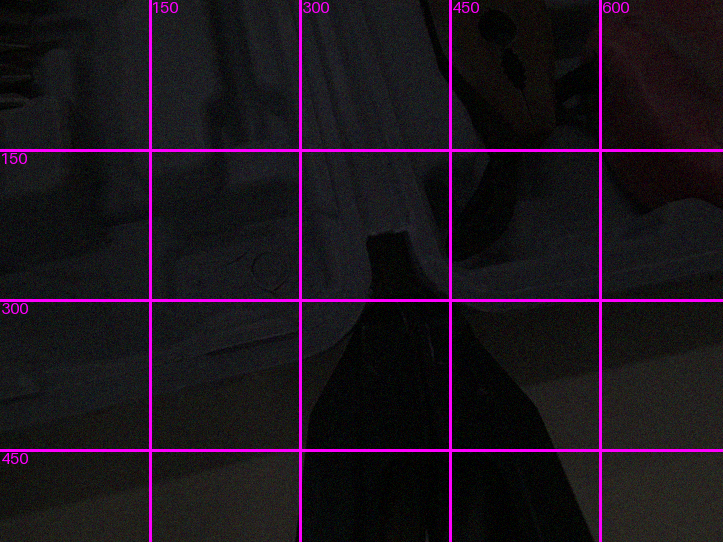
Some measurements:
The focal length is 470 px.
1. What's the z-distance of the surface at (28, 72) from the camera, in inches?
4.1 in
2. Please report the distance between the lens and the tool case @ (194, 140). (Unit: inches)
3.8 in
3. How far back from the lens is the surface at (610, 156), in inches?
4.2 in
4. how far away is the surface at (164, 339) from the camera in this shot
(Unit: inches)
3.7 in
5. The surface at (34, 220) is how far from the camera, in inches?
3.7 in
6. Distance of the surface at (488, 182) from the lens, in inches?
3.8 in
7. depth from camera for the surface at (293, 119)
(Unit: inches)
3.6 in
